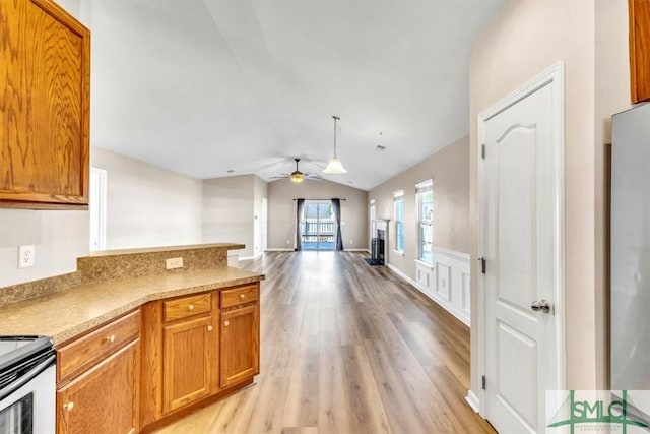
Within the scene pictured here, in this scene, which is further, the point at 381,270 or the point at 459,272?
the point at 381,270

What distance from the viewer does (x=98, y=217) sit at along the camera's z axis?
5246mm

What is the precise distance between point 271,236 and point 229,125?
7208 mm

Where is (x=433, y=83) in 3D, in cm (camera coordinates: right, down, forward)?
(102, -126, 274)

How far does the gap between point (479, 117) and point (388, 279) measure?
194 inches

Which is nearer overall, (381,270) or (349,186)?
(381,270)

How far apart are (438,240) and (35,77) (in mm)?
4683

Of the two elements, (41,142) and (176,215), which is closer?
(41,142)

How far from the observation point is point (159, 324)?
1771 millimetres

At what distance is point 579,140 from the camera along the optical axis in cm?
128

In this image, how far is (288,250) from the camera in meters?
11.7

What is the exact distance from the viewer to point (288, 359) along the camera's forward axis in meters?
2.73

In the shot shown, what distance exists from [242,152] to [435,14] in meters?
5.77

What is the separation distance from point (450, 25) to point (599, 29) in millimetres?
1032

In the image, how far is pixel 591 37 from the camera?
3.98ft

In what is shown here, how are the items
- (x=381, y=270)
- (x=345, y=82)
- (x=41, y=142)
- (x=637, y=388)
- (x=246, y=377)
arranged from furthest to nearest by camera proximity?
(x=381, y=270)
(x=345, y=82)
(x=246, y=377)
(x=41, y=142)
(x=637, y=388)

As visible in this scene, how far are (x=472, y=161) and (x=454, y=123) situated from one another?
61.1 inches

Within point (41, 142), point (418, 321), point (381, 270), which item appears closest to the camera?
point (41, 142)

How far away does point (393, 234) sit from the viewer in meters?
7.84

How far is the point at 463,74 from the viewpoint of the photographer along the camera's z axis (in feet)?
8.38

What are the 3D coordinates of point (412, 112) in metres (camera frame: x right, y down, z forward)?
(1.04, -1.24, 3.43)

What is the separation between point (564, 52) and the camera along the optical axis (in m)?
1.35

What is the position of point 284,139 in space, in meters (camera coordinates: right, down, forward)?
(-0.86, -1.66, 6.23)
